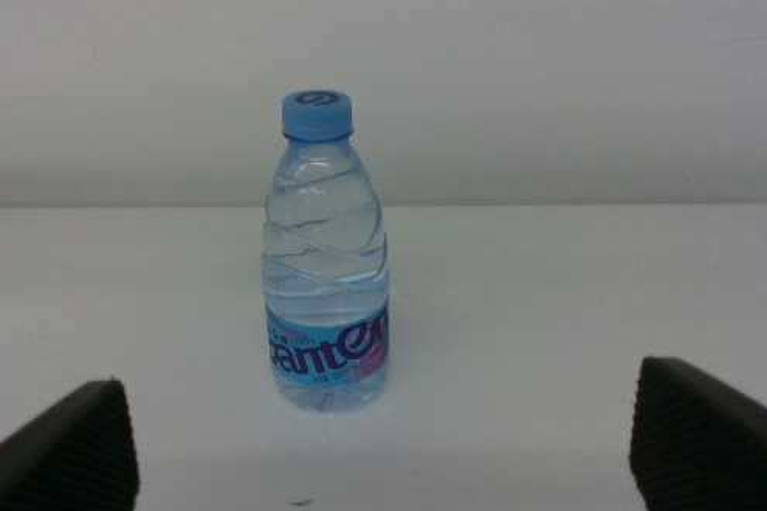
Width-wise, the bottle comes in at 0.058 metres.
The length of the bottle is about 0.161 metres.
